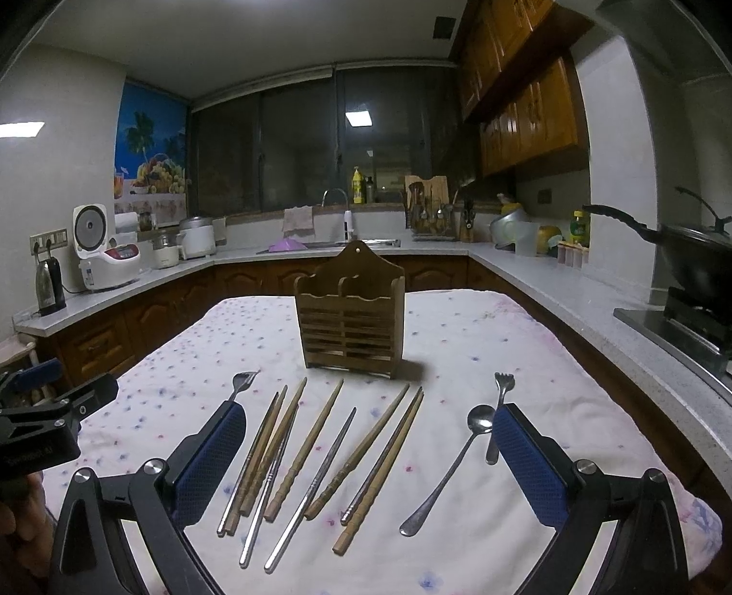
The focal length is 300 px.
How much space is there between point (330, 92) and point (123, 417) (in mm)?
2419

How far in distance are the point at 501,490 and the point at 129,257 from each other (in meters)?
1.493

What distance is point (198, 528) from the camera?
0.159m

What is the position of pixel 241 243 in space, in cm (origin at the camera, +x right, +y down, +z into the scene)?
(-94.6, -42.0, 210.4)

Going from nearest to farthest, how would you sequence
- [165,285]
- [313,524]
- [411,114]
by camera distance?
[313,524] < [165,285] < [411,114]

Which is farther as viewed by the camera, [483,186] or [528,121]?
[483,186]

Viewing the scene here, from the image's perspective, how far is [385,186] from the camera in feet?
6.678

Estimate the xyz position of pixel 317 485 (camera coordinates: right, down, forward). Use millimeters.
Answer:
(-44, 166, 224)

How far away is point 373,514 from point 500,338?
0.407 metres

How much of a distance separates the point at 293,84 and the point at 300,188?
3.111 feet

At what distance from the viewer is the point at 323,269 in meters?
0.463

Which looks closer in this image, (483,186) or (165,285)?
(165,285)

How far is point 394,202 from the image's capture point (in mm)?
2023

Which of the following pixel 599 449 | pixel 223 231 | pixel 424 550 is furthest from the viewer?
pixel 223 231

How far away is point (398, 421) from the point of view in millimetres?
312

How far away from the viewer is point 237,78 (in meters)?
1.780

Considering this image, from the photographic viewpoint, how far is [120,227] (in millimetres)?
1329

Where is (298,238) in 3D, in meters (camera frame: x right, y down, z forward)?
(-0.477, -0.421, 2.042)

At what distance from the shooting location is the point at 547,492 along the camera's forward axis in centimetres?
5.7

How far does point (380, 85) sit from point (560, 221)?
1.627m

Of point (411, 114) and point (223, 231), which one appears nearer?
point (411, 114)

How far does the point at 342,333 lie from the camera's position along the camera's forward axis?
1.349 feet

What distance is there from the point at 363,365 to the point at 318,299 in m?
0.113
